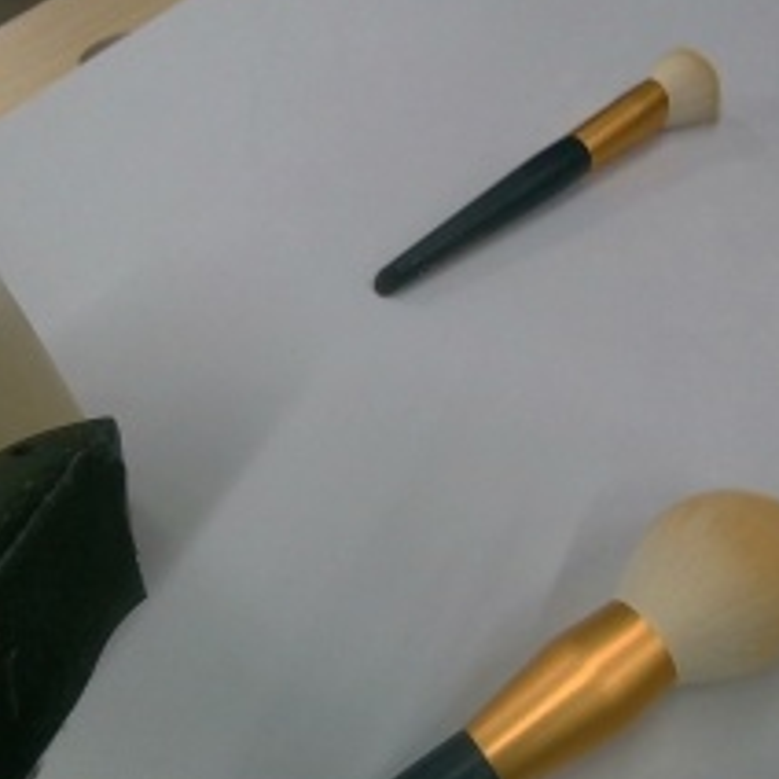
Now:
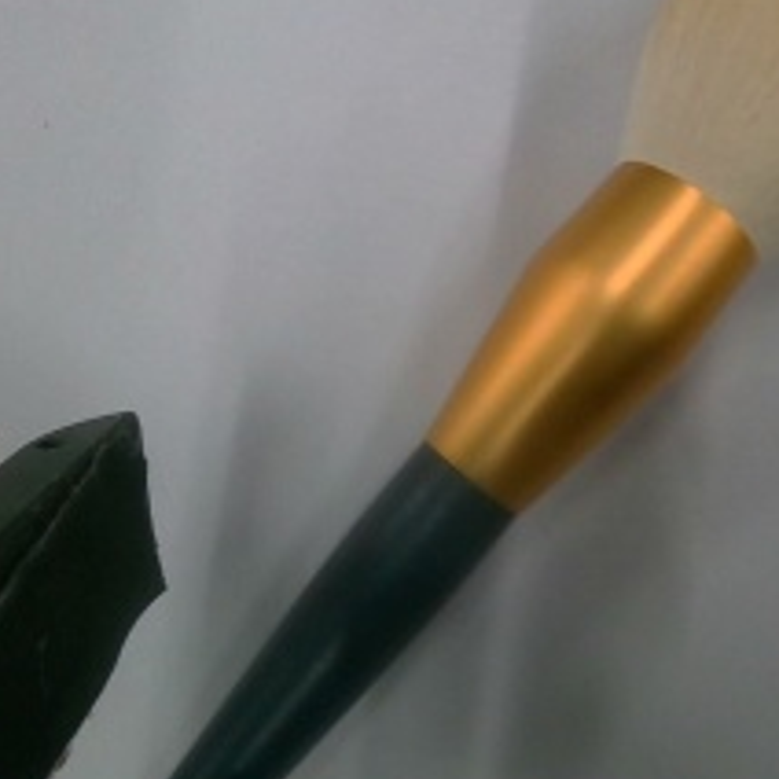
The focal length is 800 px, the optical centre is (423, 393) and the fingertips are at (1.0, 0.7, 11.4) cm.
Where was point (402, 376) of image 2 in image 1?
[455, 699]
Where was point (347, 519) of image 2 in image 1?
[395, 772]
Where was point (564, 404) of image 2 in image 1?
[550, 728]
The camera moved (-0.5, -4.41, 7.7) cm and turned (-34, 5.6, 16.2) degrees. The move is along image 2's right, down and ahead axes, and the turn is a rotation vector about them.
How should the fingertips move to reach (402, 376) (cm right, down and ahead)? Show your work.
Match in image 1: (455, 699)
Lens distortion: small
With the camera's turn undone = (455, 699) rotated by (34, -5.6, -16.2) degrees = (390, 204)
Parallax in y = 204 - 376 = -172 px
Pixels from centre = 204 - 393 = -189 px
Depth = (focal length * move down - pixels from centre * move ahead) / parallax = (800 * (-4.41) - (-189) * 7.7) / (-172) = (-3528 - (-1455.3)) / (-172) = -2072.7 / (-172) = 12.1 cm
Right of the camera = (x - centre x) * depth / focal length = (402 - 423) * 12.1 / 800 = -0.3 cm
Down from the camera = (y - centre y) * depth / focal length = (376 - 393) * 12.1 / 800 = -0.3 cm
Offset = (right, down, depth) - fingertips = (-0.3, -0.3, 12.1) - (1.0, 0.7, 11.4) = (-1.3, -1.0, 0.7) cm
Between the fingers? maybe
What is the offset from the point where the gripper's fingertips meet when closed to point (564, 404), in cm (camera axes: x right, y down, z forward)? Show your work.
Match in image 1: (550, 728)
Lens distortion: small
With the camera's turn undone = (550, 728) rotated by (34, -5.6, -16.2) degrees = (482, 204)
Parallax in y = 204 - 404 = -200 px
Pixels from centre = 204 - 393 = -189 px
Depth = (focal length * move down - pixels from centre * move ahead) / parallax = (800 * (-4.41) - (-189) * 7.7) / (-200) = (-3528 - (-1455.3)) / (-200) = -2072.7 / (-200) = 10.4 cm
Right of the camera = (x - centre x) * depth / focal length = (564 - 423) * 10.4 / 800 = 1.8 cm
Down from the camera = (y - centre y) * depth / focal length = (404 - 393) * 10.4 / 800 = 0.1 cm
Offset = (right, down, depth) - fingertips = (1.8, 0.1, 10.4) - (1.0, 0.7, 11.4) = (0.8, -0.6, -1.0) cm
Between the fingers? yes
